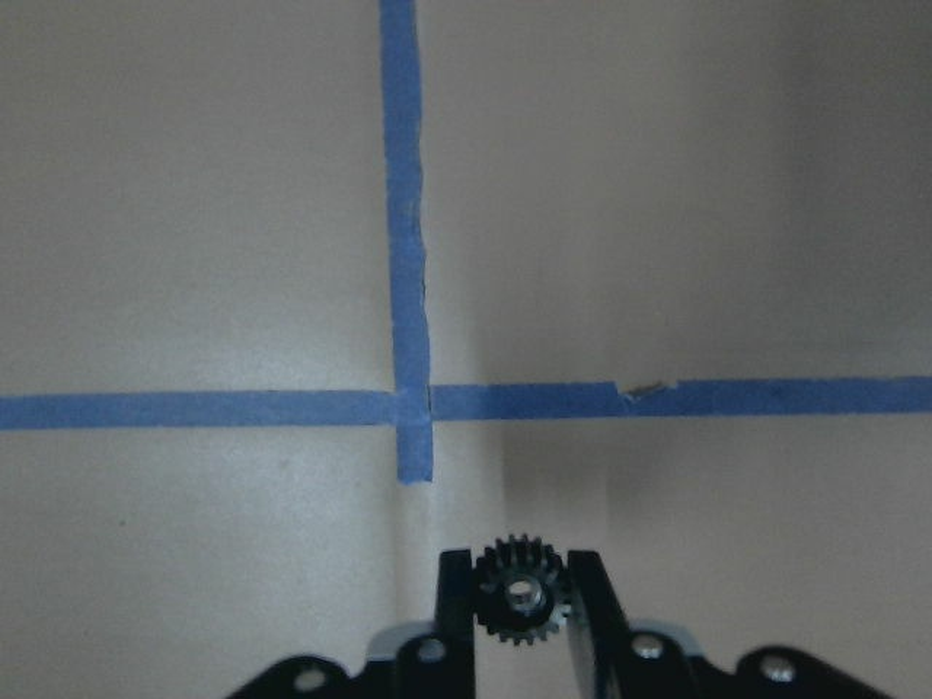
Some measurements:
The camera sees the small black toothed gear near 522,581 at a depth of 15.0 centimetres.
